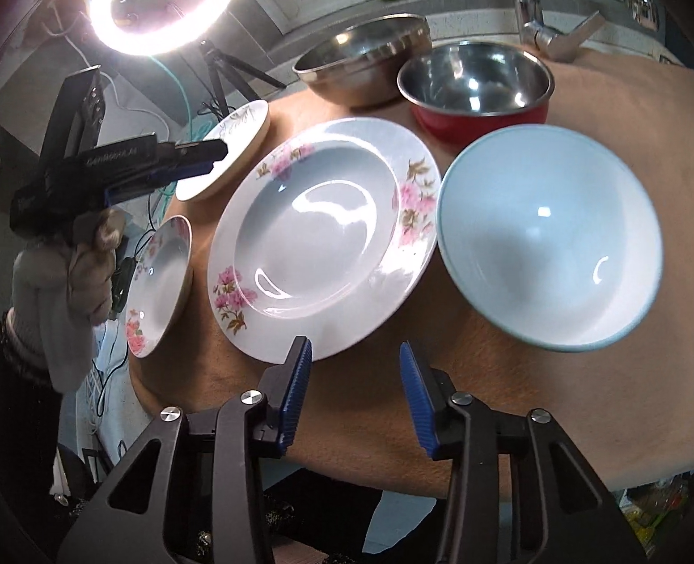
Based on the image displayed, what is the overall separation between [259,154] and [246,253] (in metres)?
0.158

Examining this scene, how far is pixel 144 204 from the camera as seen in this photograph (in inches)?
20.23

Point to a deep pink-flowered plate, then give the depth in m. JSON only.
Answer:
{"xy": [323, 233], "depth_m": 0.214}

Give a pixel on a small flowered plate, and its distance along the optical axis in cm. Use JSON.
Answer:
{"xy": [160, 283], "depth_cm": 31.9}

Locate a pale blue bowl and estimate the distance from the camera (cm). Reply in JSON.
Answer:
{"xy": [551, 233], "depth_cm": 12.9}

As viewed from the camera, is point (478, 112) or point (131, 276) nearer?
point (478, 112)

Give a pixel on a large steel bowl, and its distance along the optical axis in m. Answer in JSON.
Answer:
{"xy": [363, 67], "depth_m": 0.190}

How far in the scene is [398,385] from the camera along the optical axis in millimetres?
161

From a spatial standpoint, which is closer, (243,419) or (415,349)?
(243,419)

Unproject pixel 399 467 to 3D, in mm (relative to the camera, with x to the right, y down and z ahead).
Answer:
(32, 113, 139)

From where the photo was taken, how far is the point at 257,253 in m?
0.232

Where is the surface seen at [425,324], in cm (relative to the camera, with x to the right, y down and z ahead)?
(4.8, 2.6, 16.5)

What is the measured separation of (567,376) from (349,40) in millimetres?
395

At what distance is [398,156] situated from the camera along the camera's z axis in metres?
0.186

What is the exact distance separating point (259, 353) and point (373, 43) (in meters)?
0.348

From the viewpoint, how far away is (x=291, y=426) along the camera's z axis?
77mm

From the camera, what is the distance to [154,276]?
1.051 feet

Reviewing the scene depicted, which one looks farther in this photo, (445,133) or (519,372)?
(445,133)

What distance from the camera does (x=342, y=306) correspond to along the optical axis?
0.547 feet

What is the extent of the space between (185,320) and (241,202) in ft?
0.487

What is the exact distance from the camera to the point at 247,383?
0.209 m
